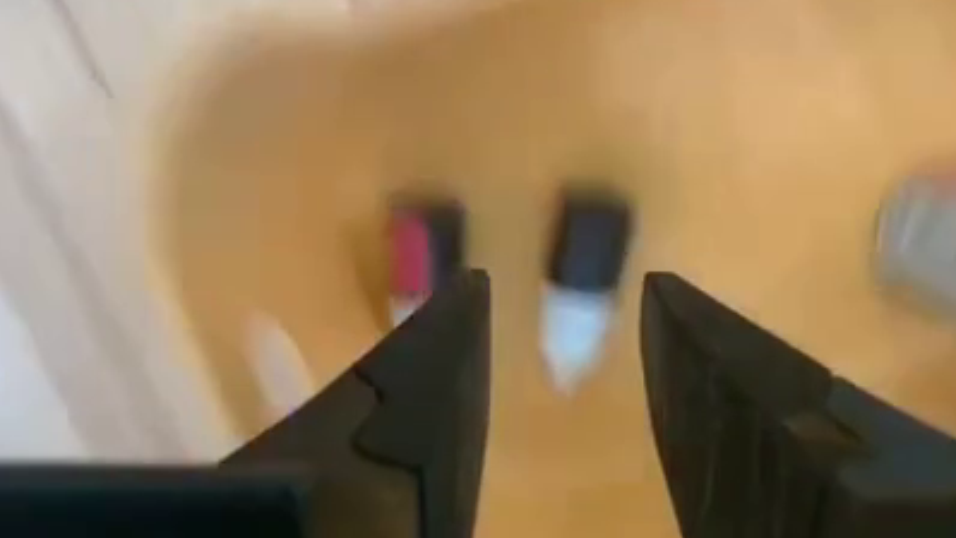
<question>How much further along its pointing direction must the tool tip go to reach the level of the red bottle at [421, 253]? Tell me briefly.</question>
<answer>7.3 centimeters or so.</answer>
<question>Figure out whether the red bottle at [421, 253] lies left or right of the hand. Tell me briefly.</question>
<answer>That's left.</answer>
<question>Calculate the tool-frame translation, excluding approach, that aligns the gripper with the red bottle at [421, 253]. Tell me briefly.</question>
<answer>Shift 2.7 centimeters to the left and 2.5 centimeters down.</answer>
